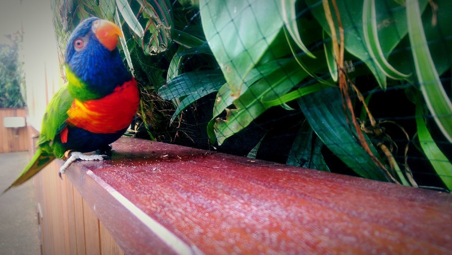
<question>Estimate depth: the broad green leaf at pixel <253, 101>.</question>
<answer>0.257 m</answer>
